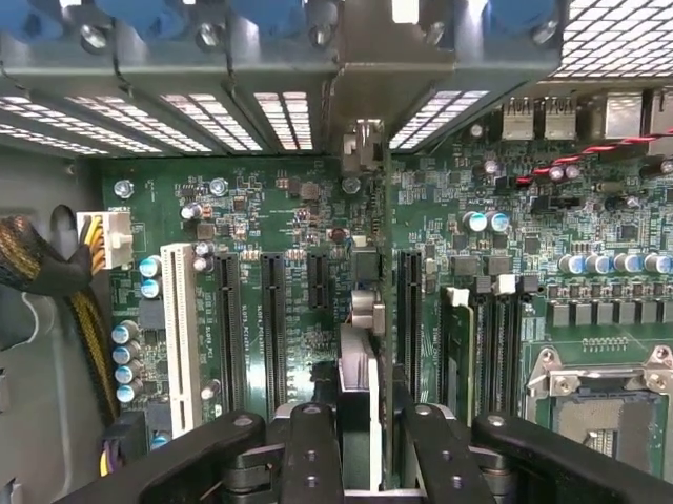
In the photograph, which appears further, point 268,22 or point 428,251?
point 428,251

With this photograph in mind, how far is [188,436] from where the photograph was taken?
0.305 feet

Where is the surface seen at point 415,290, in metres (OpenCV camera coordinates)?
(0.036, 0.015, 0.184)

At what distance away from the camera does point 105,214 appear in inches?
6.35

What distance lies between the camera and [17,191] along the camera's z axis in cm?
14.1

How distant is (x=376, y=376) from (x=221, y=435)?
0.048m

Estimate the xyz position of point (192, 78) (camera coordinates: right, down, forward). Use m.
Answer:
(-0.028, -0.035, 0.080)

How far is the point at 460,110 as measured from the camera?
4.34 inches

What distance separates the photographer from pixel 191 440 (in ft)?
0.300

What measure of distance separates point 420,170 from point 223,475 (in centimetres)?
14.2

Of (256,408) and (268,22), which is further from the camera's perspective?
(256,408)

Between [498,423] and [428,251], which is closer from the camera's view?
[498,423]

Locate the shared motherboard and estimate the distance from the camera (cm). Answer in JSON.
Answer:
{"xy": [296, 232], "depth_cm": 18.6}

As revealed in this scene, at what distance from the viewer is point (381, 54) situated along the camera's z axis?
77 millimetres

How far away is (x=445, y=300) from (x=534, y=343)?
0.172 ft

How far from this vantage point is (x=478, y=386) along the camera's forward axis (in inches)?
7.64

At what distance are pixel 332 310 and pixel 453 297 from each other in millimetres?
54

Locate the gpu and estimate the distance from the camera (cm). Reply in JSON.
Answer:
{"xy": [357, 368], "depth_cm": 12.8}

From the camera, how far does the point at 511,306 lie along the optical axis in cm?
18.7
